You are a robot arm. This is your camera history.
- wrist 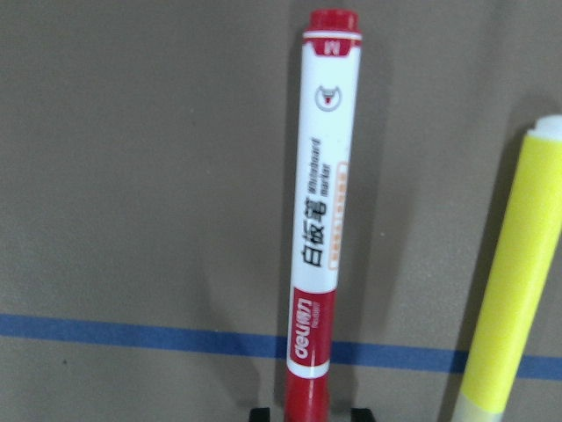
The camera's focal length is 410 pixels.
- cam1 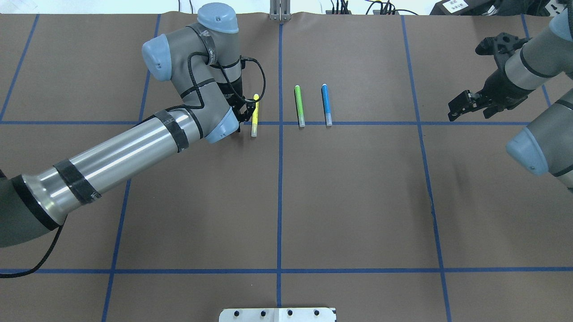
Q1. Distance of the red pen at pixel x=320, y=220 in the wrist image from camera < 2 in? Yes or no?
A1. No.

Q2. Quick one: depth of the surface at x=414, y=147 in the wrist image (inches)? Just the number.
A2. 4.9

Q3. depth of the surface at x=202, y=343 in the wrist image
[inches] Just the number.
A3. 6.0

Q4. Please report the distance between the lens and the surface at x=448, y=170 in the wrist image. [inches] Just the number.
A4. 5.0

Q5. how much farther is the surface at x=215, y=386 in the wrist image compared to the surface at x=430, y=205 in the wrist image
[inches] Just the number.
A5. 1.1

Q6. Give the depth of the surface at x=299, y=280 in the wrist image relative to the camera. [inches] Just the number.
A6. 5.0

